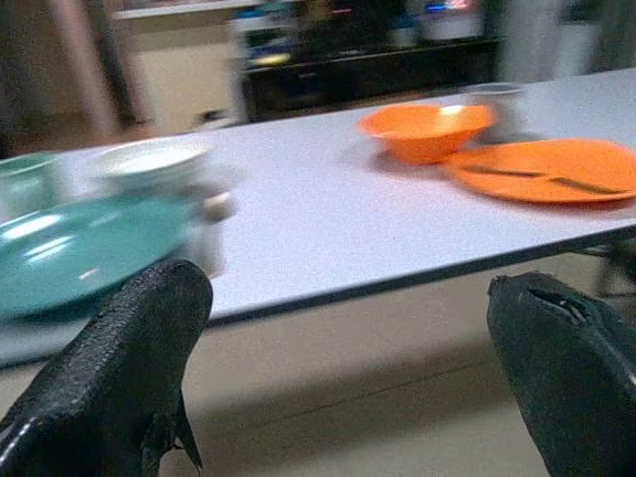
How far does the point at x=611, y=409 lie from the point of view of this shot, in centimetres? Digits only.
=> 6
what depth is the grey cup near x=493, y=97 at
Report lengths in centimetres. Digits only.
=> 67
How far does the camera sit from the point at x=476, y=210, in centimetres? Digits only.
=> 50
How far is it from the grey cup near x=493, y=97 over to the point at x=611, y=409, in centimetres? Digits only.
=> 68
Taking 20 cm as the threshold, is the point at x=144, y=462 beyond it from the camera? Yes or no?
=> No.
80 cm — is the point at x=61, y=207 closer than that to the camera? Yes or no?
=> Yes.
